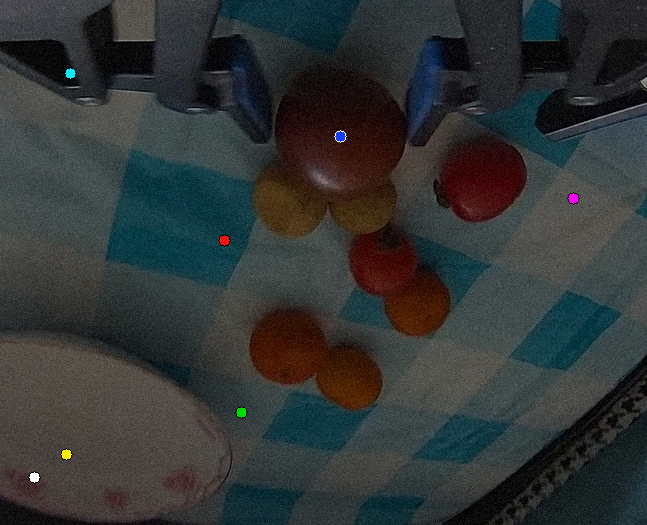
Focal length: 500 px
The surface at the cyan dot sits 76 mm from the camera.
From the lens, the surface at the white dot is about 261 mm away.
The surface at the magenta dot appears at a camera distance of 205 mm.
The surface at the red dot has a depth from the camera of 198 mm.
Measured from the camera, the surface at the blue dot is 130 mm away.
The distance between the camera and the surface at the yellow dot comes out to 261 mm.
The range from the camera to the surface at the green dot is 272 mm.
